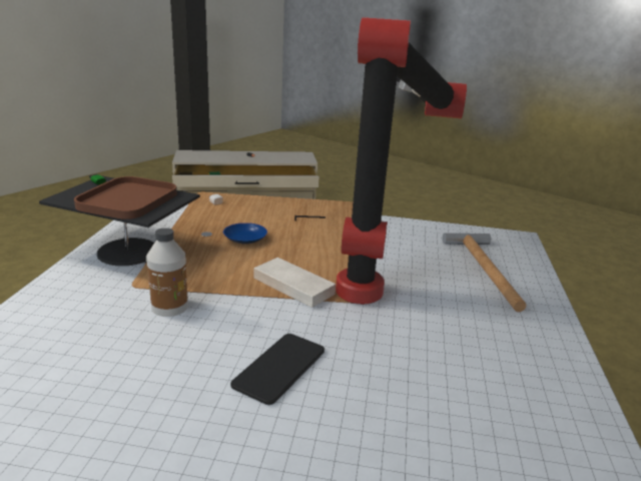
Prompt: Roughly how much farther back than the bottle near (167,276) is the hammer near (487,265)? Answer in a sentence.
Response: The depth of the hammer near (487,265) exceeds that of the bottle near (167,276) by 23 cm.

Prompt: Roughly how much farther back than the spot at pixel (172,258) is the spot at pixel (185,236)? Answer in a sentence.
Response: The depth of the spot at pixel (185,236) exceeds that of the spot at pixel (172,258) by 33 cm.

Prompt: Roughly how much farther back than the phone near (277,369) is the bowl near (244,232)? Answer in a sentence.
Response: The depth of the bowl near (244,232) exceeds that of the phone near (277,369) by 45 cm.

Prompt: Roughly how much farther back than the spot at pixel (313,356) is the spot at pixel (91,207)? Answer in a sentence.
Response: The depth of the spot at pixel (91,207) exceeds that of the spot at pixel (313,356) by 16 cm.

